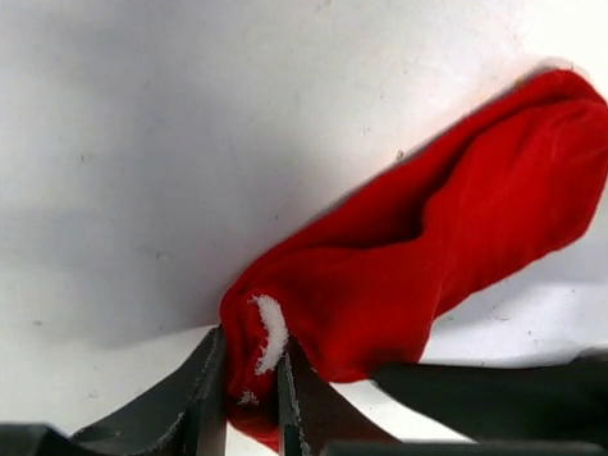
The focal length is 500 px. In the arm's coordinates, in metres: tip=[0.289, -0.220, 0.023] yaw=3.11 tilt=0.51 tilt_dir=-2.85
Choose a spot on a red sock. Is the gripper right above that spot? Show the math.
Red sock: at (444, 227)
Going straight down, the gripper lands at: (256, 342)
Offset right in the image ≈ 0.063 m
Offset up in the image ≈ 0.024 m
Image right, in the arm's axes = (cos(yaw), sin(yaw)) = (cos(3.11), sin(3.11)) = (-1.000, 0.032)
Image up, in the arm's axes = (-sin(yaw), cos(yaw)) = (-0.032, -1.000)
Move = offset right * image right + offset up * image up = 0.063 * (-1.000, 0.032) + 0.024 * (-0.032, -1.000) = (-0.064, -0.022) m
Target = tip + move = (0.289, -0.220) + (-0.064, -0.022) = (0.225, -0.242) m
Distance to move = sqrt((-0.064)^2 + (-0.022)^2) = 0.068 m
Lined up (within 0.02 m)? 0.068 >= 0.02, so no
